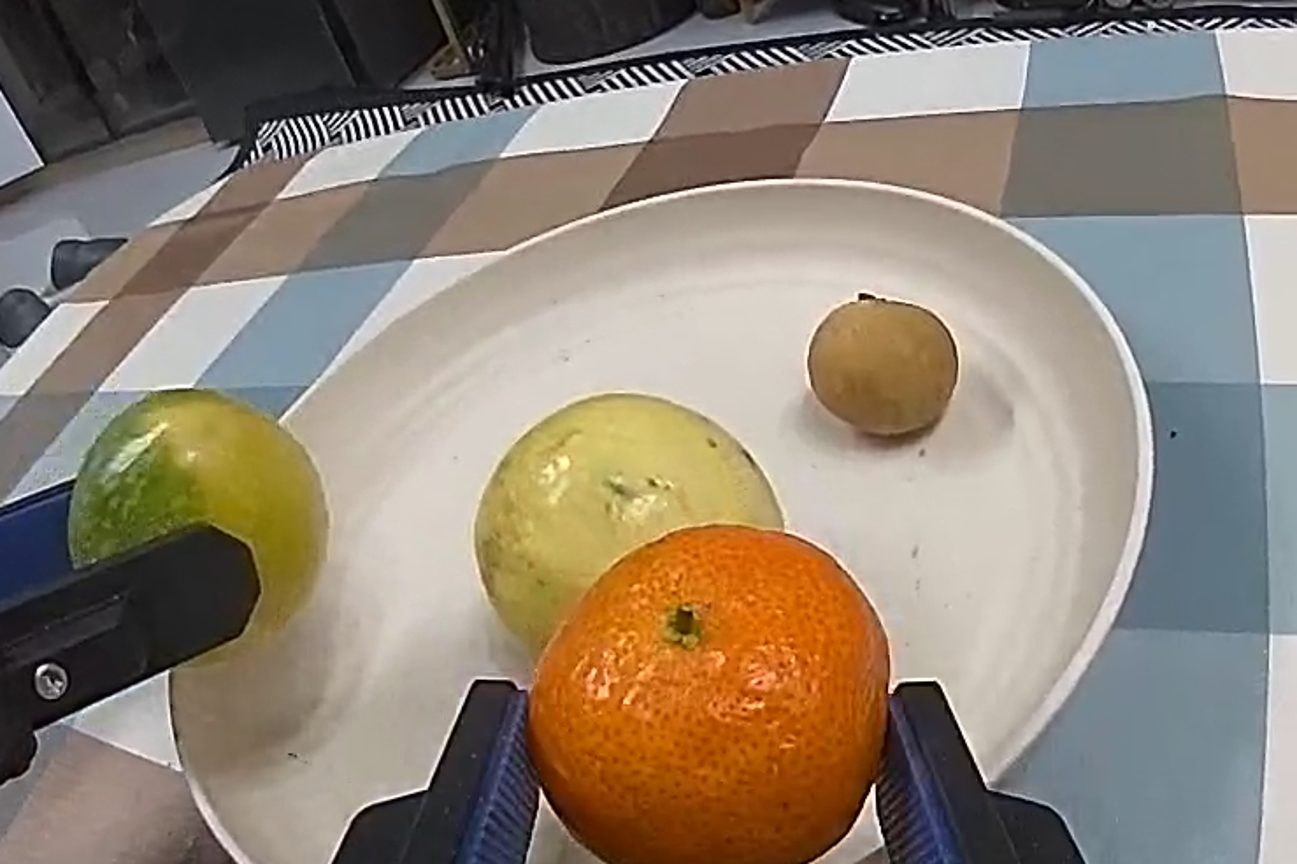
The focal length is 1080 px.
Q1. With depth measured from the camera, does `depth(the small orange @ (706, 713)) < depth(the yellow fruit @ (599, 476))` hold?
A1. Yes

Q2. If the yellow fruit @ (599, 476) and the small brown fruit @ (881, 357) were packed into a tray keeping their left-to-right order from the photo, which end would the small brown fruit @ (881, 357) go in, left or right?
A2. Right

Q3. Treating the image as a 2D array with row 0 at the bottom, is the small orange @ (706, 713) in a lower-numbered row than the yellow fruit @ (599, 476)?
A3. Yes

